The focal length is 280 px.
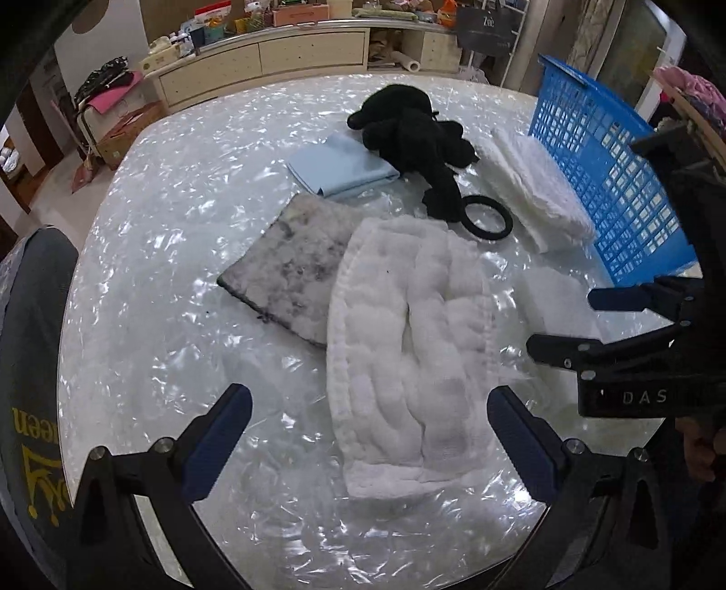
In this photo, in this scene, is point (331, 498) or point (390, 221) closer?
point (331, 498)

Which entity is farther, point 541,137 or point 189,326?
point 541,137

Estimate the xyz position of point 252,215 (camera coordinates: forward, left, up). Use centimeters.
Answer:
(19.2, 8.8, 6.7)

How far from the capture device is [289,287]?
0.16 meters

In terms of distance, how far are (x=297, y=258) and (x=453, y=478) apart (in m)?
0.15

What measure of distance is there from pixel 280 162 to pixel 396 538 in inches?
11.55

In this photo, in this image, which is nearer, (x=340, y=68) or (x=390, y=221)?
(x=390, y=221)

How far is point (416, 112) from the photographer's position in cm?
19.3

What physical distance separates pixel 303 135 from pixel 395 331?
0.22m

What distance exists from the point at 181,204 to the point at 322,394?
20.4 cm

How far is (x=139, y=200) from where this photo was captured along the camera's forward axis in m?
0.20

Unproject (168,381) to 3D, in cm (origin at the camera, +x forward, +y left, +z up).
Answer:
(13.6, 12.4, -4.8)

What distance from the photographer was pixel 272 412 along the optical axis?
5.36 inches

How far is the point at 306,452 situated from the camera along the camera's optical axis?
129 mm

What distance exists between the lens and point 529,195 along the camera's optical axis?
17.9cm

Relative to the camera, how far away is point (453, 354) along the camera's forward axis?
0.507ft

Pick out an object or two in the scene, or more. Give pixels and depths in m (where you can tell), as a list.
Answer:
- light blue cloth (340,170): 0.203 m
- black hair band (487,215)
- folded white towel (535,195): 0.176 m
- white quilted cloth (409,346): 0.155 m
- pearly table (159,282): 0.163 m
- grey mottled cloth (294,268): 0.163 m

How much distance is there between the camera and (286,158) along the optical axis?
0.731ft
